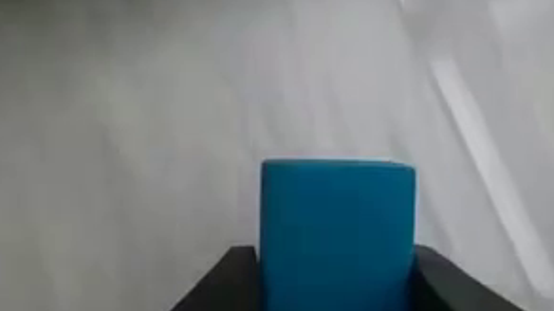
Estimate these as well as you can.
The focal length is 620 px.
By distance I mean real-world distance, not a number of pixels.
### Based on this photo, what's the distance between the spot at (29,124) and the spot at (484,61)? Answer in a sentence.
The vector from the spot at (29,124) to the spot at (484,61) has a length of 0.123 m.

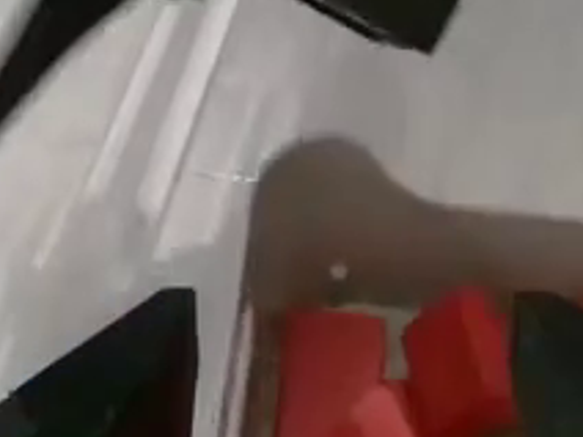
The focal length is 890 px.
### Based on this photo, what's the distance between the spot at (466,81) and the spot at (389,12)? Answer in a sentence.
The vector from the spot at (466,81) to the spot at (389,12) has a length of 0.159 m.

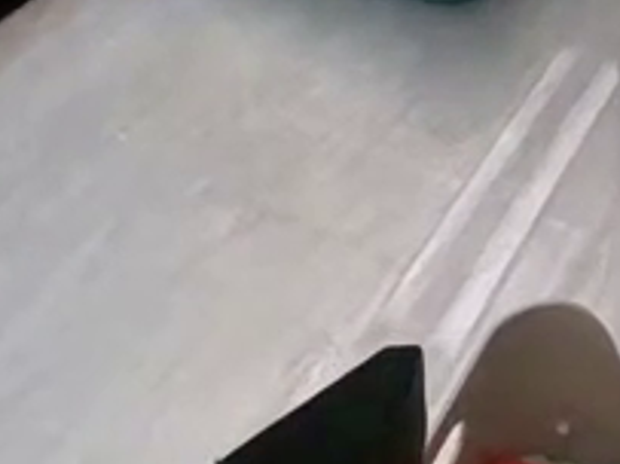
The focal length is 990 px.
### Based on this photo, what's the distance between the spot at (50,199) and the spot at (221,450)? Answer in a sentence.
The vector from the spot at (50,199) to the spot at (221,450) has a length of 0.139 m.

